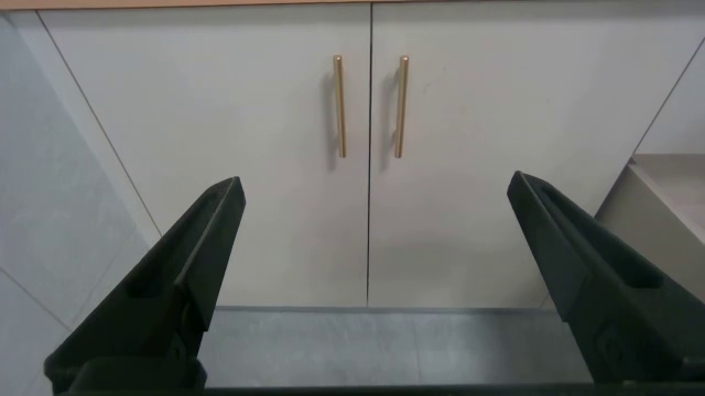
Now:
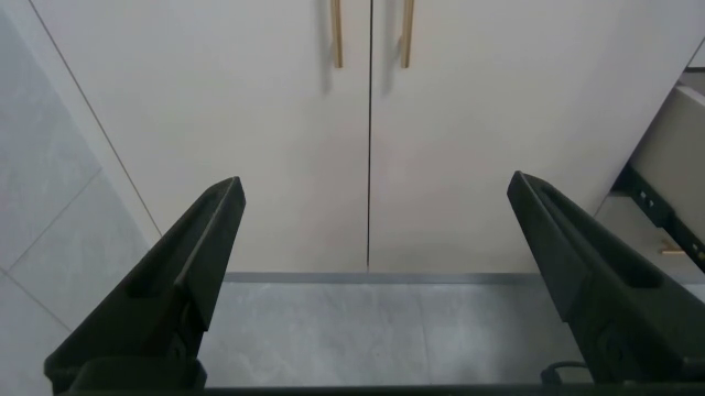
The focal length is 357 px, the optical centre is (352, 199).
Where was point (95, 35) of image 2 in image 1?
[137, 129]
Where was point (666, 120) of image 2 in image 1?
[627, 187]
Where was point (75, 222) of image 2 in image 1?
[114, 277]
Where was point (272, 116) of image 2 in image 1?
[285, 187]
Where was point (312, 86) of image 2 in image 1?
[319, 166]
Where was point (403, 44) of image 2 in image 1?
[397, 137]
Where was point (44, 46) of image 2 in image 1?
[94, 137]
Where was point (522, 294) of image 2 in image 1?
[508, 323]
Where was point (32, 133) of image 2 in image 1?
[83, 209]
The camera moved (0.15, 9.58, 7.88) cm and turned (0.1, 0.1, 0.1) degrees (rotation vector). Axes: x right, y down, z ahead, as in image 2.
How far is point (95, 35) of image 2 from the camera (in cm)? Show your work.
In image 1: (137, 129)
Lens distortion: small
Corrected for the turn = (137, 129) rotated by (-0.1, -0.1, -0.1) degrees = (136, 130)
Shift in y = 130 − 35 = 95 px
Pixels from centre = 130 − 199 = -69 px
Depth = (focal length × move down − pixels from centre × move ahead) ÷ shift = (357 × 9.58 − (-69) × 7.88) ÷ 95 = (3420.06 − (-543.72)) ÷ 95 = 3963.78 ÷ 95 = 41.7 cm
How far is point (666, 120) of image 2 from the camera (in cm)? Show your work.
In image 1: (627, 187)
Lens distortion: too large to triangulate
Depth by eye ≈ 51.2 cm
